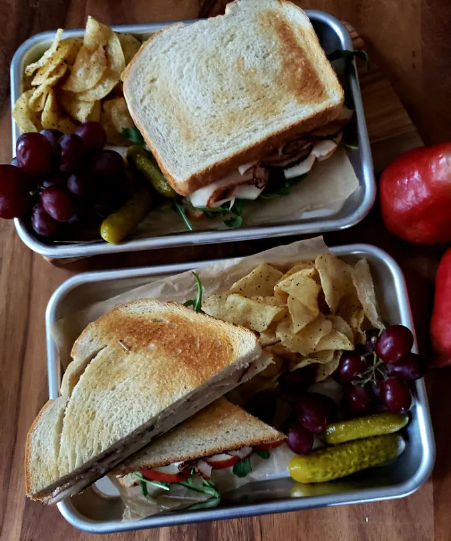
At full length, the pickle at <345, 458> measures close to 73 millimeters.
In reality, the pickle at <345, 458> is 20 millimeters wide.
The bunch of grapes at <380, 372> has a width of 61 millimeters.
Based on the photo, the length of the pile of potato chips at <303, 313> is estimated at 107 millimeters.
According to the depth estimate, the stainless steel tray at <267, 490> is 495 millimeters from the camera.
